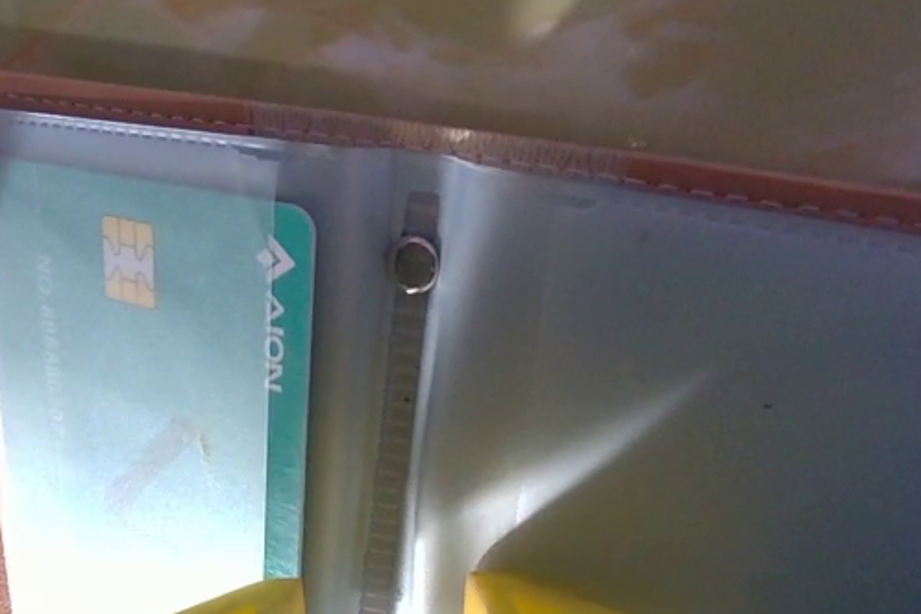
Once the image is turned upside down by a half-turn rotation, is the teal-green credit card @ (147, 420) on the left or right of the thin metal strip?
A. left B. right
B
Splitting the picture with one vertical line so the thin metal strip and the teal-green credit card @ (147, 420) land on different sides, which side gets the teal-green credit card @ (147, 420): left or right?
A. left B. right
A
